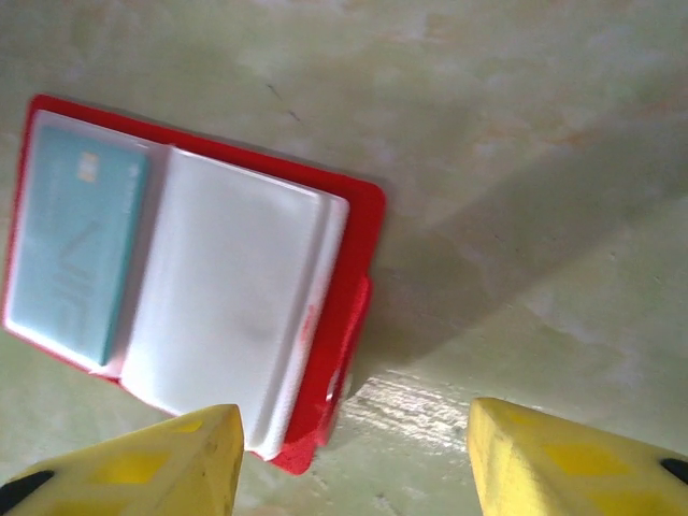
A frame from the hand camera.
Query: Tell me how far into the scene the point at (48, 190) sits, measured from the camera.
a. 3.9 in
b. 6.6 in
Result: b.
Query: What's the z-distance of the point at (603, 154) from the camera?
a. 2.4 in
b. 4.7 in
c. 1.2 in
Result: b.
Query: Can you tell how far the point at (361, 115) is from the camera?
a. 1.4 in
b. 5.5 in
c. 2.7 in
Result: b.
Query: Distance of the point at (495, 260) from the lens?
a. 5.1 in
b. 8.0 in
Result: a.
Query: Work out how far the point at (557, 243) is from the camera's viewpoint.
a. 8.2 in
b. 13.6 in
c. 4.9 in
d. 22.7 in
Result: c.
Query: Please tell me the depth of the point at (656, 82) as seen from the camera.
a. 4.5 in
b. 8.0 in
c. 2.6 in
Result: a.
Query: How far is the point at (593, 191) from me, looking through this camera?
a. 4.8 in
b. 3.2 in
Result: a.
